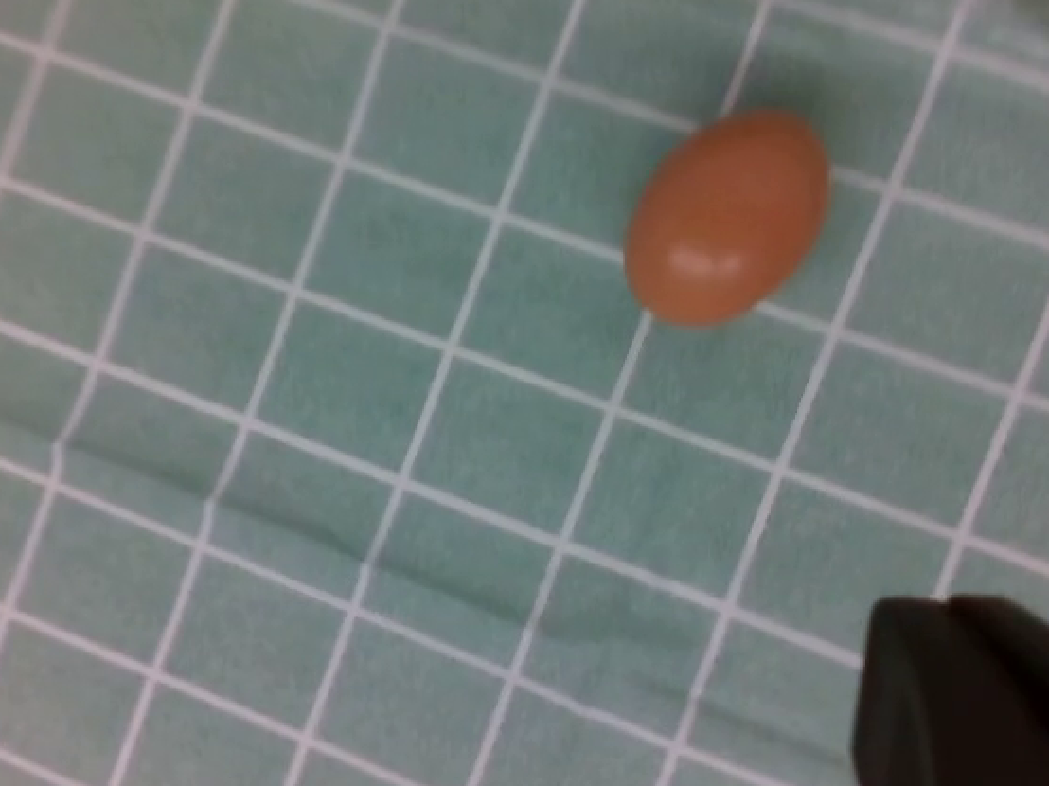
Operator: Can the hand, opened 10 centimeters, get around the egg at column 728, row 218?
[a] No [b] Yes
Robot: b
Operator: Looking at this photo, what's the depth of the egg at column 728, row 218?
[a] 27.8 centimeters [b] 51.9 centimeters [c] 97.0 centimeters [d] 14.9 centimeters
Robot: a
